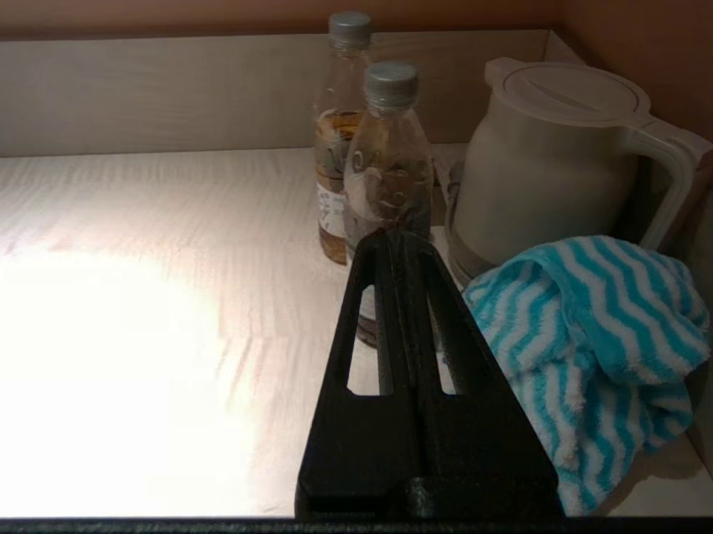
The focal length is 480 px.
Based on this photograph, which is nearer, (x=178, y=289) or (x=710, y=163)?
(x=710, y=163)

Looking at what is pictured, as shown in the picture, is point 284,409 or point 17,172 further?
point 17,172

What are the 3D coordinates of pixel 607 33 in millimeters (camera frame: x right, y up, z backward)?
(247, 231, -466)

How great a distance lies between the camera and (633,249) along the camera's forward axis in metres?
0.293

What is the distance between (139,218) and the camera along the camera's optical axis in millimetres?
564

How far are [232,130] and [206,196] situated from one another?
0.360ft

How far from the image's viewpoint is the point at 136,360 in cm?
41.9

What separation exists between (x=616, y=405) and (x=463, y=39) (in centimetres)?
45.2

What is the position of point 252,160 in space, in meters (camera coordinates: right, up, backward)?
(-0.141, 0.144, -0.648)

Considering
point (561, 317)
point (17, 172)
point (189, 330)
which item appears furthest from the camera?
point (17, 172)

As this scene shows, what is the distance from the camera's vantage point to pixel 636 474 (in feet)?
1.117

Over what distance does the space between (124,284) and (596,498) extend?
451 millimetres

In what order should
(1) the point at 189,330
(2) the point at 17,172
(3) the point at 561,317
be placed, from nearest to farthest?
(3) the point at 561,317 < (1) the point at 189,330 < (2) the point at 17,172

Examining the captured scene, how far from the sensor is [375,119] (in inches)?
11.70

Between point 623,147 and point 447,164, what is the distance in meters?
0.302

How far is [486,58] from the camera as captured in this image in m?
0.582

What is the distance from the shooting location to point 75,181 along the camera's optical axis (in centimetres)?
61.8

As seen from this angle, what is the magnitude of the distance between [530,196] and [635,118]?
0.087 metres

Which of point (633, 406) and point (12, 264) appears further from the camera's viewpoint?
point (12, 264)

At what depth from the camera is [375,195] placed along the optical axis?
31.9 cm

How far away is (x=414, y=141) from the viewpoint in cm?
30.1

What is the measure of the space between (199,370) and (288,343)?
7.9 centimetres

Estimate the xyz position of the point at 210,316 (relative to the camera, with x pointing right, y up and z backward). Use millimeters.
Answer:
(-139, -47, -455)
